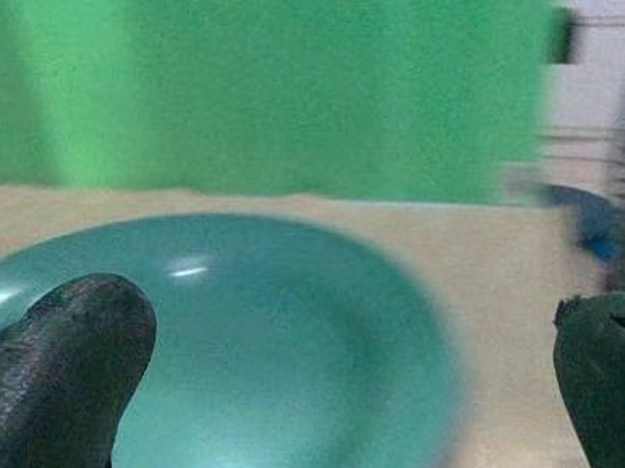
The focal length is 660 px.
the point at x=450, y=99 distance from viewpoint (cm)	37.5
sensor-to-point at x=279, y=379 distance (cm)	25.3
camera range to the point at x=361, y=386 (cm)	23.2
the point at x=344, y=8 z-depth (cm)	36.5
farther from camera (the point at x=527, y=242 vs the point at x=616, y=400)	point at x=527, y=242
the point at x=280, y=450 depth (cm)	22.1
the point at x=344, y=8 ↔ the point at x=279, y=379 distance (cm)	21.4
